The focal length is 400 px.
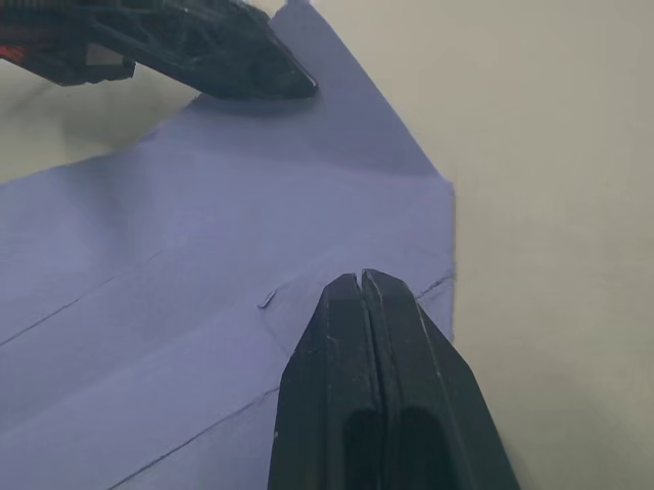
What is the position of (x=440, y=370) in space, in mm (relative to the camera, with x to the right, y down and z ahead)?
(18, 20, 63)

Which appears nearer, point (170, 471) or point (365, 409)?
point (365, 409)

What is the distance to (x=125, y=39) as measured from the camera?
0.115 meters

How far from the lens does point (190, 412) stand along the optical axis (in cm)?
9.1

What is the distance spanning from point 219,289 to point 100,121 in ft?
0.336

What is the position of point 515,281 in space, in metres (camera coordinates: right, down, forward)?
(0.049, 0.010, 0.104)

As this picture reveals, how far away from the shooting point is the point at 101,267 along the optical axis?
0.404ft

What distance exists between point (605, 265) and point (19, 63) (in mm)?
183

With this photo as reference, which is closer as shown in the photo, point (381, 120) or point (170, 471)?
point (170, 471)

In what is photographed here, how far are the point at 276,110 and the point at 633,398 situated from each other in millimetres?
129

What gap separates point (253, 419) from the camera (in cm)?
8.8

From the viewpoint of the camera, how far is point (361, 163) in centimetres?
13.0

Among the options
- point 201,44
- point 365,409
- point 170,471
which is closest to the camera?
point 365,409

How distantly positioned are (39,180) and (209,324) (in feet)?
0.331

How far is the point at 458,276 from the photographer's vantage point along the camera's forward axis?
4.12 inches

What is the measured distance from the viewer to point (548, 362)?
94 mm

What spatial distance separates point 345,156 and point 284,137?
2.4 centimetres

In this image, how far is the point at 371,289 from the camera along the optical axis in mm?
78

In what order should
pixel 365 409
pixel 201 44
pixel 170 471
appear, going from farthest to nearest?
1. pixel 201 44
2. pixel 170 471
3. pixel 365 409

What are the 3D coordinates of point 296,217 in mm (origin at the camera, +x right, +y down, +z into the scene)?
(-10, -8, 124)

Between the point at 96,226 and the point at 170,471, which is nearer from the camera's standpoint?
the point at 170,471

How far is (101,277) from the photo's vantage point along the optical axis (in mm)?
121

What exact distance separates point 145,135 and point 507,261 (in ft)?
0.437
